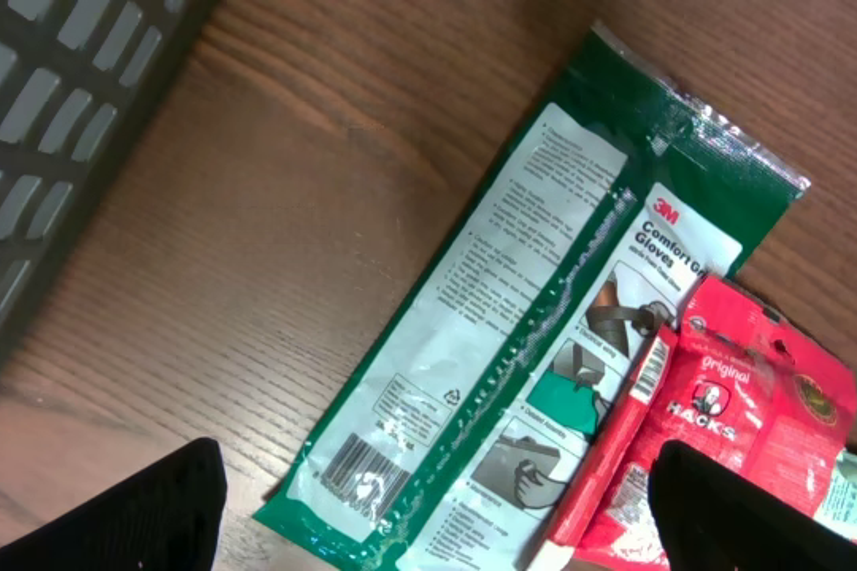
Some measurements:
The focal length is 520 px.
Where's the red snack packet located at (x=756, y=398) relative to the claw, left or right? Right
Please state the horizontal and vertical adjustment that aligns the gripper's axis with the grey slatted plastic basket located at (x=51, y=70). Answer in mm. Left by 121mm, up by 62mm
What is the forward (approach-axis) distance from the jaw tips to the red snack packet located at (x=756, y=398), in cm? 12.8cm
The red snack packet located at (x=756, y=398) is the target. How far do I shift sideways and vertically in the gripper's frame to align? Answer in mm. Right by 157mm, down by 86mm
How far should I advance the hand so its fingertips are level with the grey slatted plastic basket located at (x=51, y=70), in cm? 10.4cm
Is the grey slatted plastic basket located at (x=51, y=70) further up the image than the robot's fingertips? Yes
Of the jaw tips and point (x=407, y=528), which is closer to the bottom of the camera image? Point (x=407, y=528)
